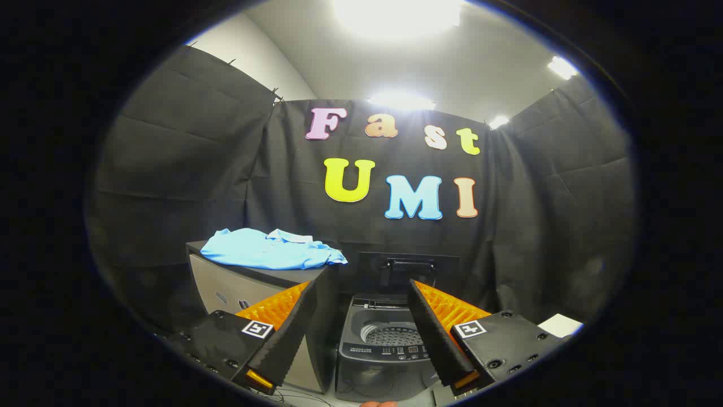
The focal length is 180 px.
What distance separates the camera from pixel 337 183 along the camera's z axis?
3.597ft

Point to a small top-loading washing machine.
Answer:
[384, 350]

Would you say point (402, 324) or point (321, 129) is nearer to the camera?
point (402, 324)

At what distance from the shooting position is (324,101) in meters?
1.128

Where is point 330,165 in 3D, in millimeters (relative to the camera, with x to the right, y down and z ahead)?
(-229, -289, 1102)

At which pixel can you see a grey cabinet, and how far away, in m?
[237, 288], 0.260 m

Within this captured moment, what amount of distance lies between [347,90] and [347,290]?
10.282 ft

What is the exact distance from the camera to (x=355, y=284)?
99.7 cm

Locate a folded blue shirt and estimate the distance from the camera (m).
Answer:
(271, 250), 0.399 m

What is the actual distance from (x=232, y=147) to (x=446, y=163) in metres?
1.373

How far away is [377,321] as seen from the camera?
0.539 m

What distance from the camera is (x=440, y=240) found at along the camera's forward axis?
3.413 feet

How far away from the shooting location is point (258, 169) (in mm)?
975

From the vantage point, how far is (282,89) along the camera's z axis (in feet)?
4.539

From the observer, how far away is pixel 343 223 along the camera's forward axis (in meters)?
1.074

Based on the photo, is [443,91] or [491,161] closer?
[491,161]

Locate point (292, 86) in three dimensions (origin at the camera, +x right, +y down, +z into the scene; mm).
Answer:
(-935, -1720, 1645)

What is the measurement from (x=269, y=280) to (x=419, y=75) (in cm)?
286.2

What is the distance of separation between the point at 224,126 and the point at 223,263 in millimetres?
946
